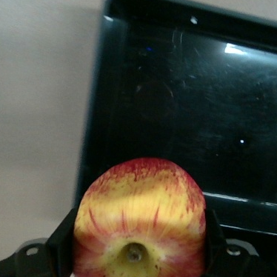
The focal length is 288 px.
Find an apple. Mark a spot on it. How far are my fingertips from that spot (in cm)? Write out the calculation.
Where the fingertips would meet: pixel (142, 231), depth ≈ 16.4 cm
Apple: pixel (141, 227), depth ≈ 11.9 cm
Ahead = object depth - fingertip depth = 11.9 - 16.4 = -4.5 cm
Right of the fingertips ≈ 0.2 cm
Down from the fingertips ≈ -1.9 cm
Distance = sqrt(ahead^2 + right^2 + down^2) = sqrt((-4.5)^2 + 0.2^2 + (-1.9)^2) = 4.9 cm
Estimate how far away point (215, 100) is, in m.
0.310
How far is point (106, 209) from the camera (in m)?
0.123
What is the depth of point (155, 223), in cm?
11.9
